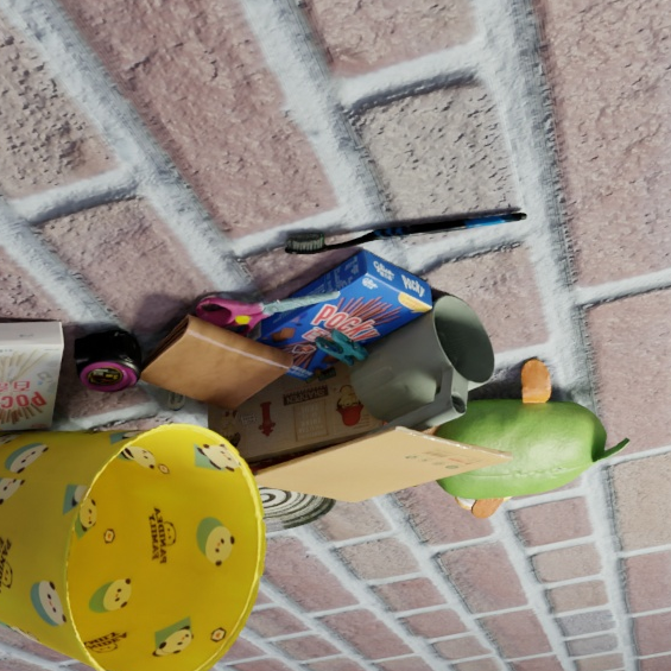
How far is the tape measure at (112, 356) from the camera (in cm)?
94.3
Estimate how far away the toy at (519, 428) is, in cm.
113.5
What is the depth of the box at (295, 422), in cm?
104.7
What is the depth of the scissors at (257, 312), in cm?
89.8
